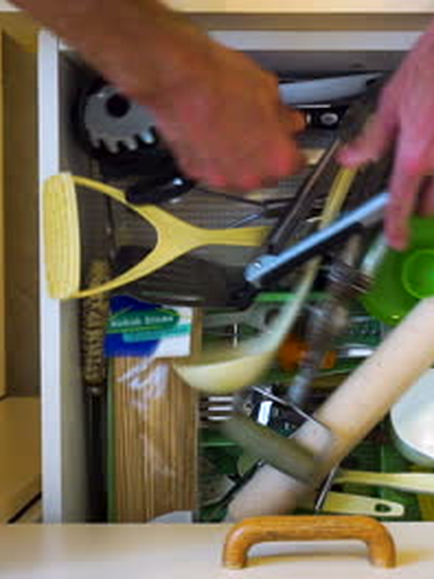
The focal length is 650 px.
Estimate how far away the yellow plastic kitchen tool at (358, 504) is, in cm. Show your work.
Opposite edges: (322, 502), (405, 509)
True span across the view ≈ 7.0 cm
Span in pixels = √((405 − 322)² + (509 − 502)²) = 83 px
Depth = focal length × true span ÷ span in pixels = 650 × 7.0 ÷ 83 = 54.8 cm
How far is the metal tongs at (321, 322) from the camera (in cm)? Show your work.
Opposite edges: (373, 91), (270, 467)
True span across the view ≈ 29.6 cm
Span in pixels = √((373 − 270)² + (467 − 91)²) = 390 px
Depth = focal length × true span ÷ span in pixels = 650 × 29.6 ÷ 390 = 49.3 cm
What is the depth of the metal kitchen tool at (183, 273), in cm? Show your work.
Opposite edges: (113, 270), (251, 291)
True span across the view ≈ 11.6 cm
Span in pixels = √((251 − 113)² + (291 − 270)²) = 140 px
Depth = focal length × true span ÷ span in pixels = 650 × 11.6 ÷ 140 = 53.9 cm
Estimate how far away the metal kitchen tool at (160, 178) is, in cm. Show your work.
Opposite edges: (80, 107), (365, 93)
True span across the view ≈ 23.7 cm
Span in pixels = √((365 − 80)² + (107 − 93)²) = 285 px
Depth = focal length × true span ÷ span in pixels = 650 × 23.7 ÷ 285 = 54.1 cm
